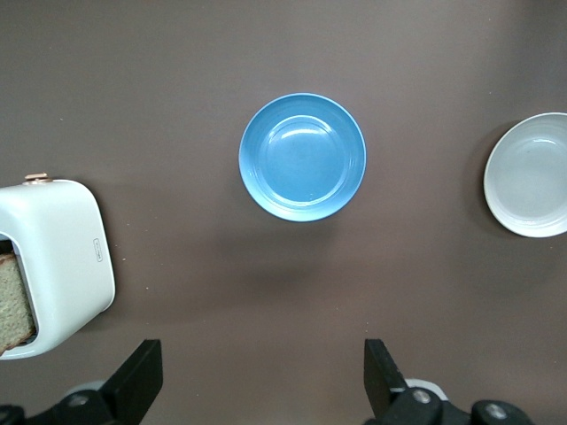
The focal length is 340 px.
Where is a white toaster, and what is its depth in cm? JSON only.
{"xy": [50, 217], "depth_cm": 45.3}
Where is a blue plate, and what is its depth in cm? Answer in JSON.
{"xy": [302, 158], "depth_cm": 55.5}
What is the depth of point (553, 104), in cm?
54.1
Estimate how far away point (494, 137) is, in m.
0.551
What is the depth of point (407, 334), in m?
0.615
